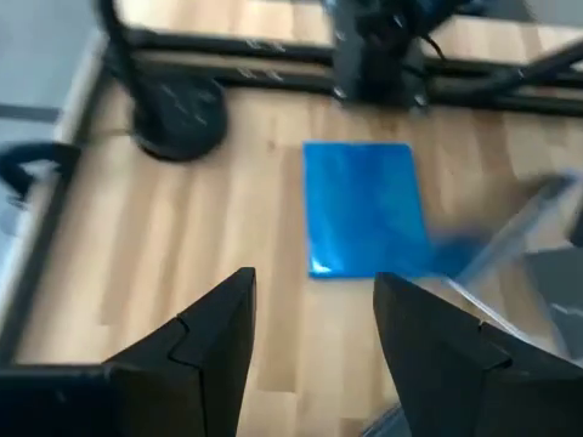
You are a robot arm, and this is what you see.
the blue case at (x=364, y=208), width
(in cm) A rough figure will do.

About 14 centimetres

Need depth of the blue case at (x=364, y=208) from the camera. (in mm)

About 458 millimetres

